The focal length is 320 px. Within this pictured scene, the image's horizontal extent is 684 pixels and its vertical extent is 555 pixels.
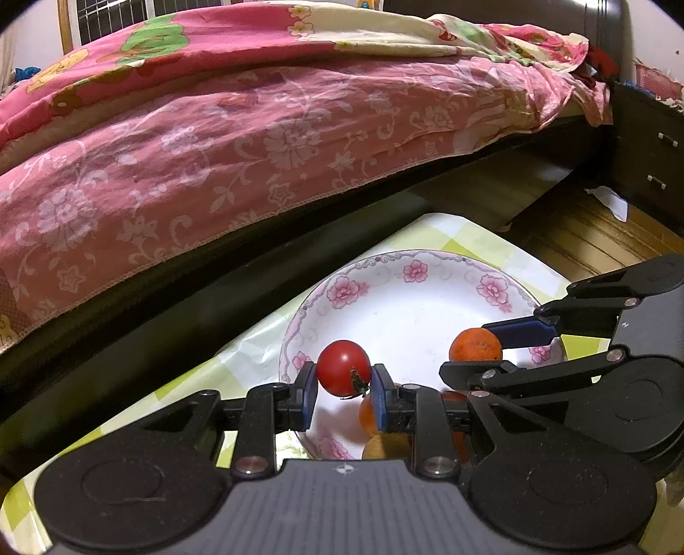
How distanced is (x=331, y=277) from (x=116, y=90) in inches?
8.29

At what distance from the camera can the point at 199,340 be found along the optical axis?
0.22 metres

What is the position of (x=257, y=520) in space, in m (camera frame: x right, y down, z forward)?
(-0.015, 0.039, 0.043)

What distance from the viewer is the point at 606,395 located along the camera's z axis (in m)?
0.07

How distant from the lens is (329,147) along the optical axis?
0.23 m

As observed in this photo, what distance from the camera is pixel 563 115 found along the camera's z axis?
468 mm

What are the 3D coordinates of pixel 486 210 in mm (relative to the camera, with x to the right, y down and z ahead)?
(201, -121, 407)

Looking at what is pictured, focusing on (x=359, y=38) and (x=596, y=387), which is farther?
(x=359, y=38)

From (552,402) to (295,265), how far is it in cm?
20.2

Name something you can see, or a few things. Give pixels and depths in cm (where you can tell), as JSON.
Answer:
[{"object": "red tomato", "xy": [344, 366], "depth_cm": 14.6}, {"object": "pink floral cover", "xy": [256, 141], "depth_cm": 18.8}, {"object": "orange mandarin", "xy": [475, 345], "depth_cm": 17.9}, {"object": "dark drawer cabinet", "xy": [645, 157]}]

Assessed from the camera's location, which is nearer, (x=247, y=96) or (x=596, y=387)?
(x=596, y=387)

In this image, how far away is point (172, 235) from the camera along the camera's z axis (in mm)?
178

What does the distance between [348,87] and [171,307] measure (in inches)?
8.36

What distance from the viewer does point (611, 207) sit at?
2.767ft

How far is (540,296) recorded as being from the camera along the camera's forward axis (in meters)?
0.24

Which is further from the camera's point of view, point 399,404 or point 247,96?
point 247,96

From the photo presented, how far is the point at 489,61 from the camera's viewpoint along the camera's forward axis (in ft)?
1.13

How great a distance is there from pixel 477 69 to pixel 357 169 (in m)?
0.23
